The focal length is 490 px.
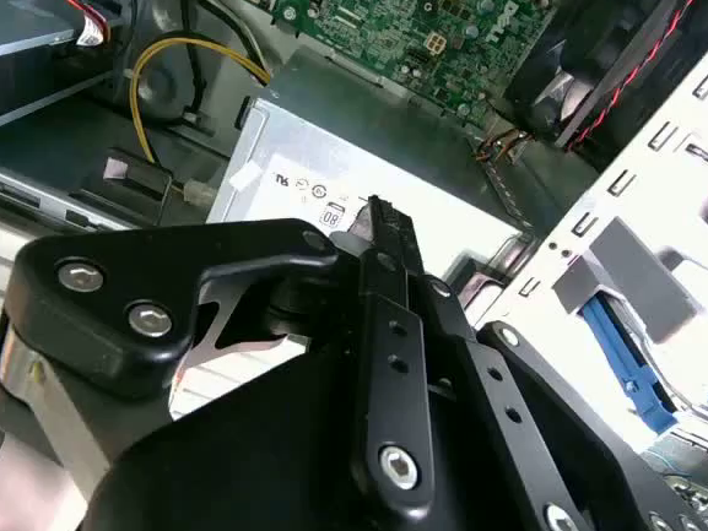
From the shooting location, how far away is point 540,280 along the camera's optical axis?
224 millimetres

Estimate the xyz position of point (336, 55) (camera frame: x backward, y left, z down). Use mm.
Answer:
(-323, 12, -140)

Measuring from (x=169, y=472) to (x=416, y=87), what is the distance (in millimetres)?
312

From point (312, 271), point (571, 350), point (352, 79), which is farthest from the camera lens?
point (571, 350)

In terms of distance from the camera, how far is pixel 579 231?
0.21m

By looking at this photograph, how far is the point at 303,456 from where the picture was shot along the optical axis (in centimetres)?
7.0

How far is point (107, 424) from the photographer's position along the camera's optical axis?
69mm

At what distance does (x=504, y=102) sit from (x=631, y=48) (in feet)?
0.39

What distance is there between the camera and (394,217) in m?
0.16

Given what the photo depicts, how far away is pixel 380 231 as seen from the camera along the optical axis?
14.5cm

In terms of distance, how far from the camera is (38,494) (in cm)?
40.1

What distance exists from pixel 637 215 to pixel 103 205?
37.5cm

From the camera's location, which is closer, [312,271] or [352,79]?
[312,271]

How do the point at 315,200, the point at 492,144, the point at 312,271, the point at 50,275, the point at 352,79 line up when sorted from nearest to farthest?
the point at 50,275 < the point at 312,271 < the point at 315,200 < the point at 492,144 < the point at 352,79

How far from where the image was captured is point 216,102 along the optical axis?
34.7cm

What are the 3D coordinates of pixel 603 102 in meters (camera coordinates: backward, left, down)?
(-0.191, -0.098, -0.064)

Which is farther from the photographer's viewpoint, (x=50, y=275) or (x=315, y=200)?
(x=315, y=200)

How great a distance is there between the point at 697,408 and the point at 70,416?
0.35 m

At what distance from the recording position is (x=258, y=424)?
71 mm

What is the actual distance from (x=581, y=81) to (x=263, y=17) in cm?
20.4

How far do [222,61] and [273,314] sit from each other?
0.906ft

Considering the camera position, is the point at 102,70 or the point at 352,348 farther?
the point at 102,70

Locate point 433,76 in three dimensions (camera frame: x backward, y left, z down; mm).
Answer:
(-323, -53, -126)
